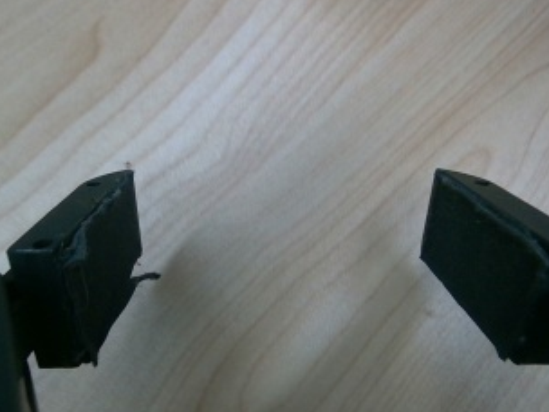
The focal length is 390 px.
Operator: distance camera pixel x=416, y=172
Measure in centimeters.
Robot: 12.0 centimeters
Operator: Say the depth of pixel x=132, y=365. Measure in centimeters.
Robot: 10.0 centimeters
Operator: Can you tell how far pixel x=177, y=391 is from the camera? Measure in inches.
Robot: 3.9 inches
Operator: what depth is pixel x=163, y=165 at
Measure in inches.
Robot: 4.7 inches
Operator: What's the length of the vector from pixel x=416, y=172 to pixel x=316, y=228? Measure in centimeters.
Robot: 3.5 centimeters
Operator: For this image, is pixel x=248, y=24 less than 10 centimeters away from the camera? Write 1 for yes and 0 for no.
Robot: 0
